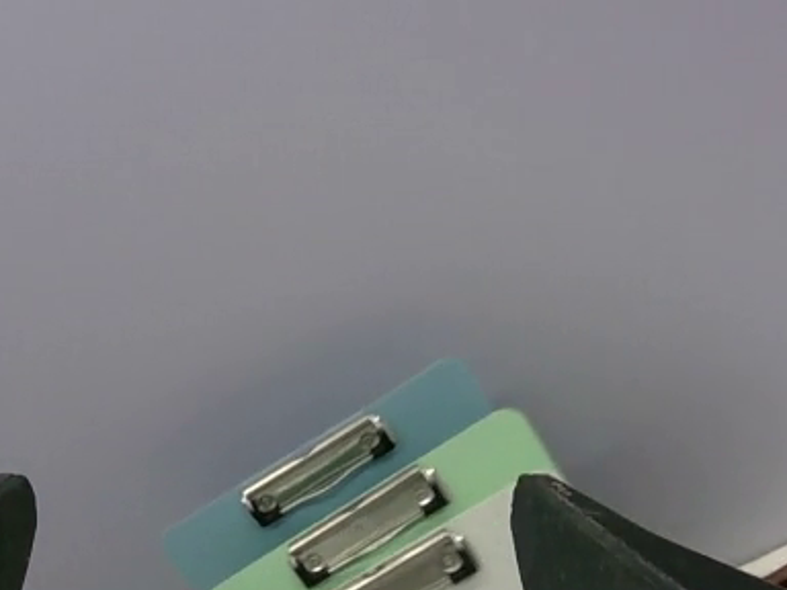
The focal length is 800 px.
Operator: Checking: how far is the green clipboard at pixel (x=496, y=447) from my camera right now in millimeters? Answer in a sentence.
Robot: The green clipboard has a depth from the camera of 450 mm.
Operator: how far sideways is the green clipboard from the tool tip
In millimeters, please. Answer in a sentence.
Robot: With respect to the gripper tips, the lateral displacement of the green clipboard is 116 mm to the right.
